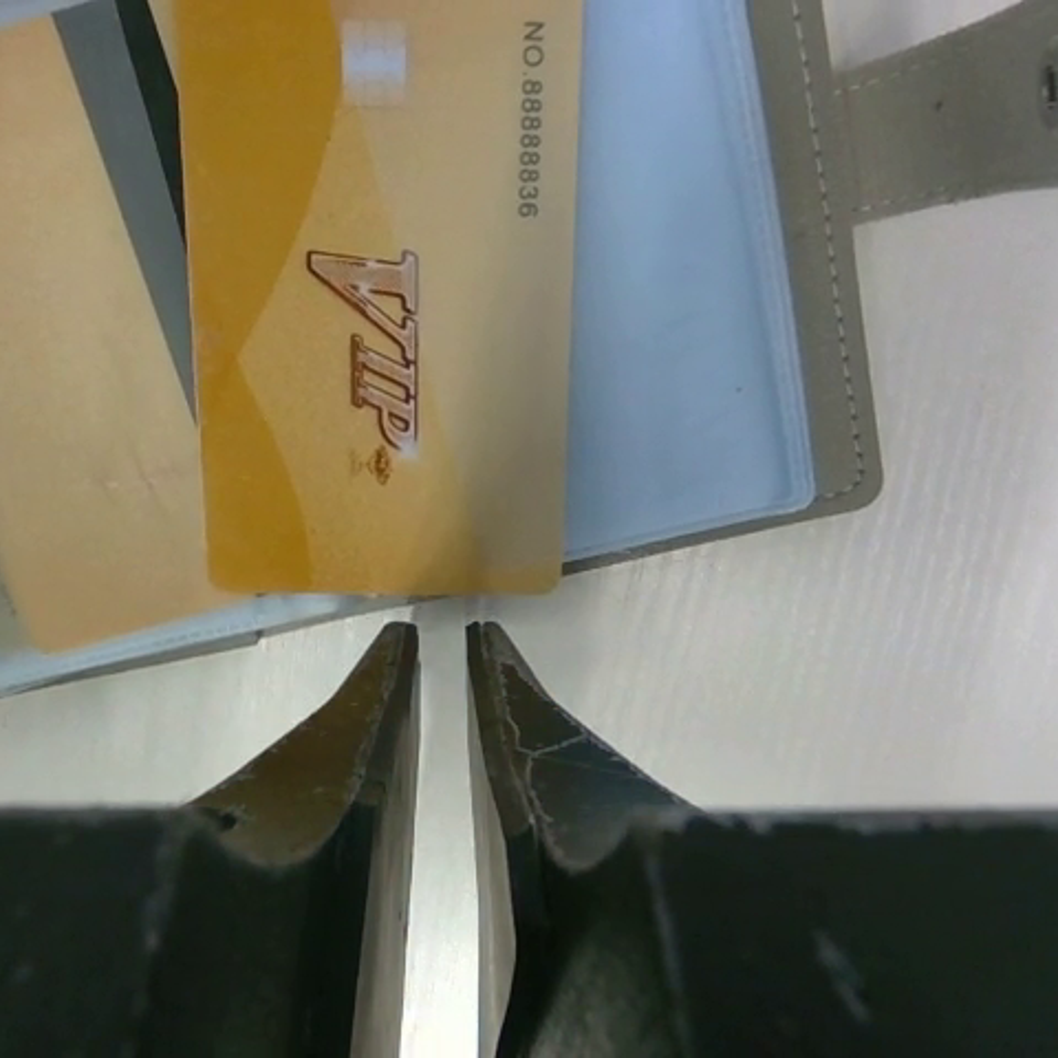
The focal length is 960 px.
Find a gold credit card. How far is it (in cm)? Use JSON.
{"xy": [380, 111], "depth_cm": 12.8}
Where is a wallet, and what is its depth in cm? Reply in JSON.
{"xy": [754, 148], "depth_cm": 13.6}
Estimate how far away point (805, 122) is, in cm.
13.6
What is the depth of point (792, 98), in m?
0.135
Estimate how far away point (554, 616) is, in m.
0.157
